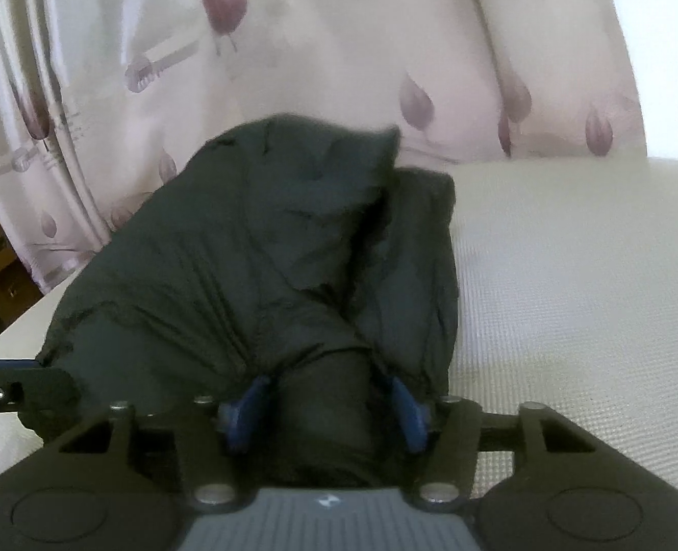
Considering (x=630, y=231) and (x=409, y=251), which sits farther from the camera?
(x=630, y=231)

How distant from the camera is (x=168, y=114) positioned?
0.653 metres

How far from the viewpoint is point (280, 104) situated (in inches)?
22.34

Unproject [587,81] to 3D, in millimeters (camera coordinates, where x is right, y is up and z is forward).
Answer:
(362, 288, 419)

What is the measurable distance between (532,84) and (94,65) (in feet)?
2.606

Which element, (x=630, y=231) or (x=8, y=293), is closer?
(x=630, y=231)

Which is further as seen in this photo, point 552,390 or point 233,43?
point 233,43

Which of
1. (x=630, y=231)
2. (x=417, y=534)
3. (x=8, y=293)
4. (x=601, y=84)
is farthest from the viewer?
(x=8, y=293)

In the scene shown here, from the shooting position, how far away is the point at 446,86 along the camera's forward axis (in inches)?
20.04

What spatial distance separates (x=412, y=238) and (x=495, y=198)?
24.6 centimetres

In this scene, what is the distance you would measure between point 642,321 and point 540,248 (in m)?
0.119

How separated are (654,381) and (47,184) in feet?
3.907

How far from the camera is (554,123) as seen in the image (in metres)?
0.469

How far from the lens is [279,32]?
1.608 feet

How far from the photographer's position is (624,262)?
0.252 meters

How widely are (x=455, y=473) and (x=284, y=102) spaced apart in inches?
23.81

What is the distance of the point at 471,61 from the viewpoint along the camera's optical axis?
0.475 meters

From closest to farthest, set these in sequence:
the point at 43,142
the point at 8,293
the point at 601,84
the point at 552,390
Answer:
the point at 552,390 → the point at 601,84 → the point at 43,142 → the point at 8,293

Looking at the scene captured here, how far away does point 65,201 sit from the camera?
763 mm

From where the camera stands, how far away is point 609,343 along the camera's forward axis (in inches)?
7.54

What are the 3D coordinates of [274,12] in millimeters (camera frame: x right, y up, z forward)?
(-94, 396, 470)

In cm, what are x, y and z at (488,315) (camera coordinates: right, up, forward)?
(10.1, -2.6, 24.4)

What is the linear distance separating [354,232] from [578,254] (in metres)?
0.199
